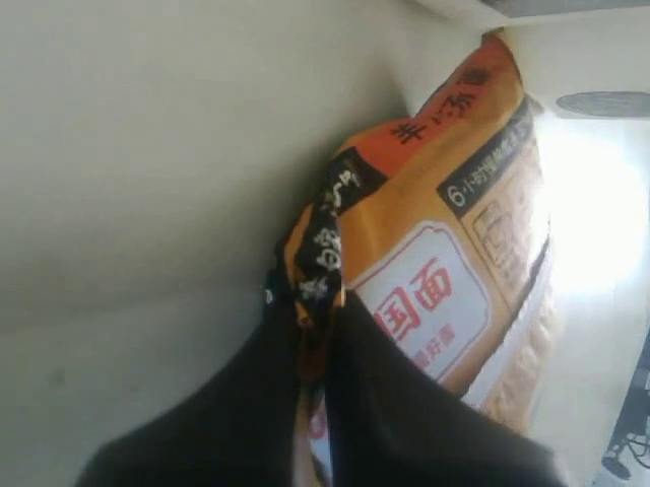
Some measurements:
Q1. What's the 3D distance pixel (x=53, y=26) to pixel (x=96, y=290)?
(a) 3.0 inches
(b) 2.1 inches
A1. (b)

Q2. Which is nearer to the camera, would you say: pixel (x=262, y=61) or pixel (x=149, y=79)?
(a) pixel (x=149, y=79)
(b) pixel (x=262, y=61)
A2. (a)

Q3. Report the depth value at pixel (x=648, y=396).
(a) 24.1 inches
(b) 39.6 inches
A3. (b)

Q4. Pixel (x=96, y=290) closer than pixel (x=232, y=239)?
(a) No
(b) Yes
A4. (b)

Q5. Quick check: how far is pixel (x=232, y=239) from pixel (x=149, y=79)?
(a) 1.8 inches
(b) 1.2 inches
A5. (a)

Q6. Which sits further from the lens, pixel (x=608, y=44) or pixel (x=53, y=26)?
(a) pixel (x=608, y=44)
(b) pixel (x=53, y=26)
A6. (a)

